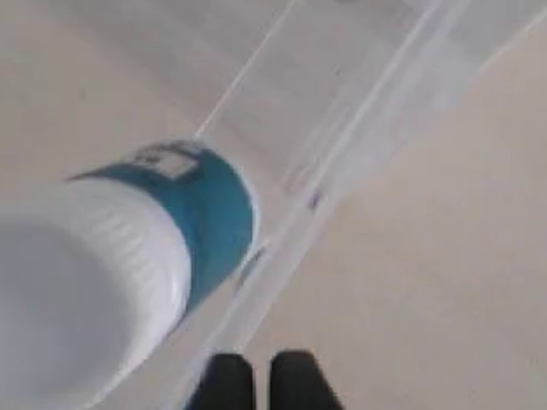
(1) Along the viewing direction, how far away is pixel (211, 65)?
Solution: 354 millimeters
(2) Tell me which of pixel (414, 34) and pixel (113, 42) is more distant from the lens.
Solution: pixel (113, 42)
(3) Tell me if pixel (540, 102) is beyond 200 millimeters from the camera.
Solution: yep
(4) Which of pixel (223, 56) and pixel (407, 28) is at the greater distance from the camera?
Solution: pixel (223, 56)
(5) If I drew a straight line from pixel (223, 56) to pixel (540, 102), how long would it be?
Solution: 156 millimeters
